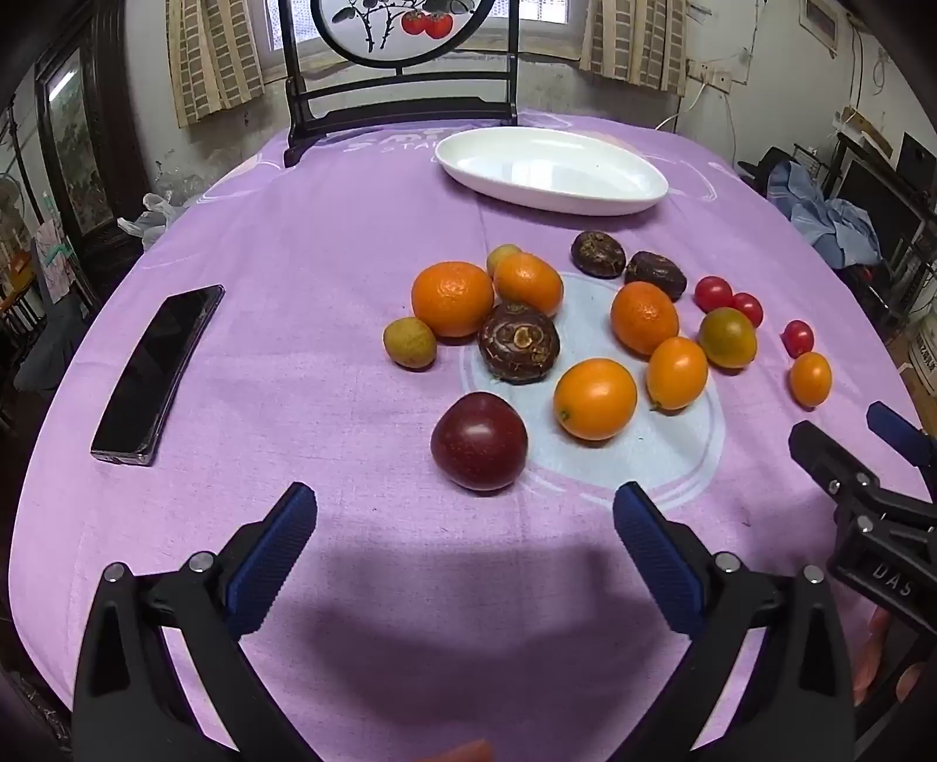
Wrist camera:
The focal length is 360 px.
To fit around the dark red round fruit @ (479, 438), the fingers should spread 3.8 centimetres.
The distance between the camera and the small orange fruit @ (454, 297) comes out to 18.2 centimetres.
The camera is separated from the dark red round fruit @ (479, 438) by 13.3 centimetres.
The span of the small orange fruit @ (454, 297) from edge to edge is 4.4 centimetres.
